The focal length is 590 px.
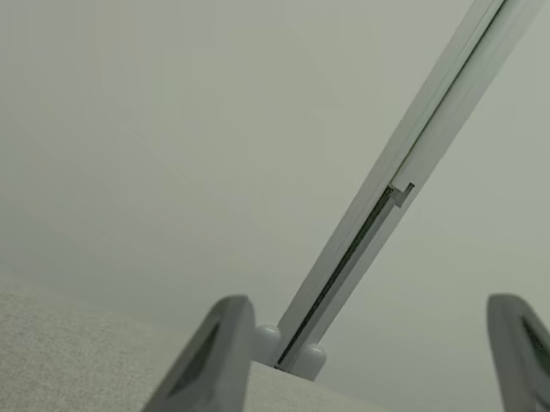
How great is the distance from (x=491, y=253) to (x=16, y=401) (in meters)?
0.62

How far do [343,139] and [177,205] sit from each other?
20.8cm

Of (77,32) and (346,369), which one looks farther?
(346,369)

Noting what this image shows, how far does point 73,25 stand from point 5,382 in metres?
0.43

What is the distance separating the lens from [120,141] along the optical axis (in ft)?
2.27

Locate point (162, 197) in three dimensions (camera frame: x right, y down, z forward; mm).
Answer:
(-126, -9, 716)

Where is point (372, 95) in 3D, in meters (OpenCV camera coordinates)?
(0.113, -0.129, 0.688)

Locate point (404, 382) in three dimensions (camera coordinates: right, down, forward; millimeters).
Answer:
(189, 260, 834)

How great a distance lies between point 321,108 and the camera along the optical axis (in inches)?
27.16

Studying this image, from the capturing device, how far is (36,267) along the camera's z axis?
0.74m

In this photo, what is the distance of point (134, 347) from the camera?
0.41 meters

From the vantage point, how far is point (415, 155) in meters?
0.72

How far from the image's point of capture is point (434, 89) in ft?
2.27

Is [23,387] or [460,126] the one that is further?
[460,126]

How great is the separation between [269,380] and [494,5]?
1.607 feet

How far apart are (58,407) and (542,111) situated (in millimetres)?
623

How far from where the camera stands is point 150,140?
693 millimetres

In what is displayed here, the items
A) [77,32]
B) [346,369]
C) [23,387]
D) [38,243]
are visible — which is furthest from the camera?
[346,369]

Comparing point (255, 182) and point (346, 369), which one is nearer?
point (255, 182)

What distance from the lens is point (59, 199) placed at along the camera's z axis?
2.335 ft

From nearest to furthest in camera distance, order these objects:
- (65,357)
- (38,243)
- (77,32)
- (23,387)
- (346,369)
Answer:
(23,387) → (65,357) → (77,32) → (38,243) → (346,369)

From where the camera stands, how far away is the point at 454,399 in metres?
0.85

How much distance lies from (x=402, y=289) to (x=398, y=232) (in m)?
0.08
